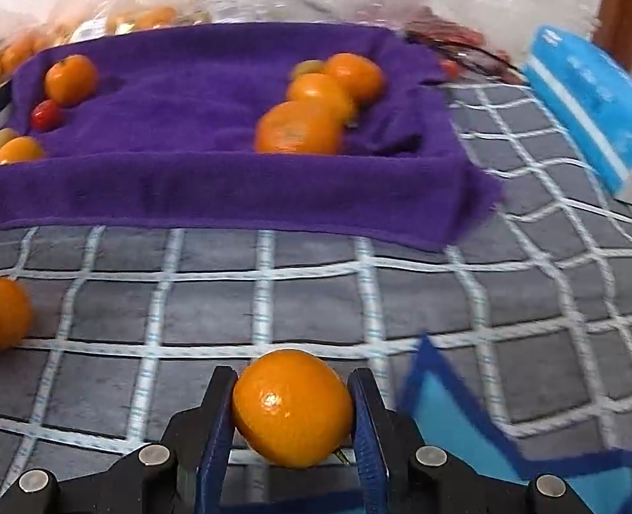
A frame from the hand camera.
Would you say point x=441, y=288 is behind point x=524, y=439, depth-wise, from the camera's view?
yes

How far away does point x=513, y=167 sit from the point where this was shot in mm? Number only.
228

Depth estimate for point x=537, y=469, please. (Unit: mm) Number only.
110

